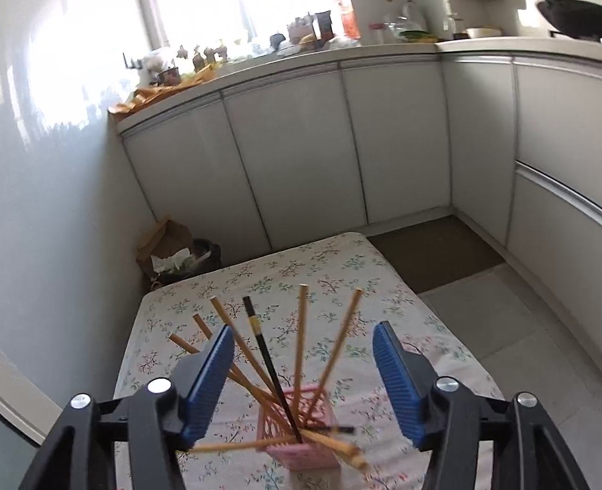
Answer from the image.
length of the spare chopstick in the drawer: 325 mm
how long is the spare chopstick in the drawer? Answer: It's 325 mm long.
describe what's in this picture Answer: A gripper with blue pads is over a table where a pink basket holds several sticks, with pale kitchen cabinets and a cluttered countertop behind.
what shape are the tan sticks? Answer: They're long, thin and straight.
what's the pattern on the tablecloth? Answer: It has a small floral print with sprigs on a pale background.
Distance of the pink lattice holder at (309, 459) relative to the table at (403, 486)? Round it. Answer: 0.12 m.
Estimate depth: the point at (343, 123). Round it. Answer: 0.94 m.
